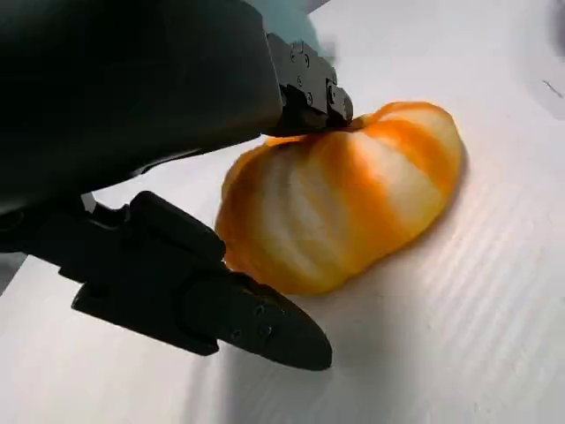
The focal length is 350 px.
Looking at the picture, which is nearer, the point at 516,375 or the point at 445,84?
the point at 516,375

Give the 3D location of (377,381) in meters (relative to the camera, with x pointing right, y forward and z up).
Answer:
(0.029, 0.111, -0.054)

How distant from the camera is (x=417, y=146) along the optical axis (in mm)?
122

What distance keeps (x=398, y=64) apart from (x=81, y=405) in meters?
0.288

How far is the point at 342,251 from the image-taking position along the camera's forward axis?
4.97 inches

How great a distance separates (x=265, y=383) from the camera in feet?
0.455

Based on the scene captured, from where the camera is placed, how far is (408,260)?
0.130m

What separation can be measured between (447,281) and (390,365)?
1.32 inches

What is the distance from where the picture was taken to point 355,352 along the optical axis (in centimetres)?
12.2

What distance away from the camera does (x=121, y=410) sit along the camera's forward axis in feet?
0.615

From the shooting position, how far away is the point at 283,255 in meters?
0.127

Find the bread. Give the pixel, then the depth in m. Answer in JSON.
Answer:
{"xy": [353, 195], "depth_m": 0.121}

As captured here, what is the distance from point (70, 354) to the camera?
0.267 m

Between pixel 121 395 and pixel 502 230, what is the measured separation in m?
0.208

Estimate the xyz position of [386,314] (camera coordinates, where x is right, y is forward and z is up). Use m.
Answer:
(0.035, 0.123, -0.036)

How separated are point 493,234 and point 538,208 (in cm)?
1.5

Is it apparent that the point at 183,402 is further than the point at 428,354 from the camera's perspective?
Yes

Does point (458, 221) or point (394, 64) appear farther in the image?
point (394, 64)
